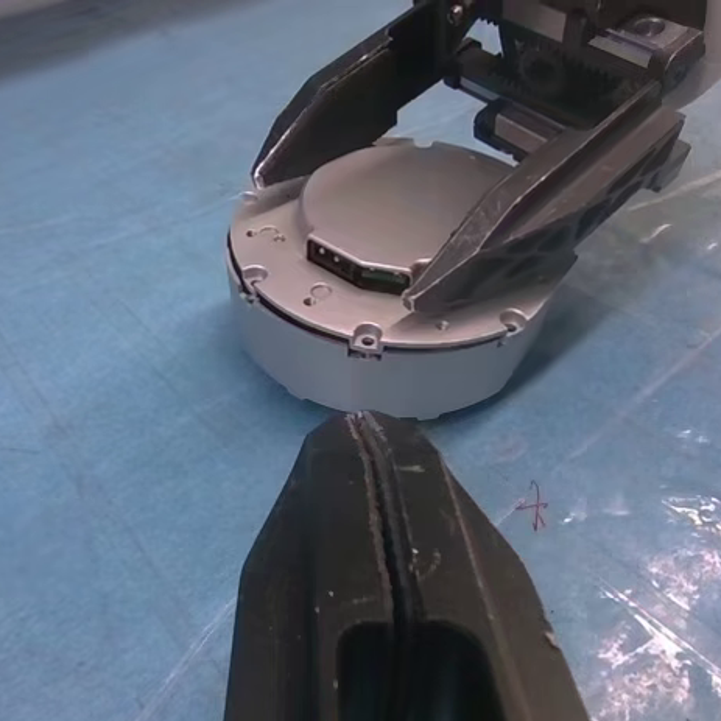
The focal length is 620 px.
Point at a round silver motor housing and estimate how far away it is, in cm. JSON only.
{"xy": [327, 248], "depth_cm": 15.3}
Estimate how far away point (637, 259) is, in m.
0.211
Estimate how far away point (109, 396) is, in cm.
18.5
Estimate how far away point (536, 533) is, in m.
0.141
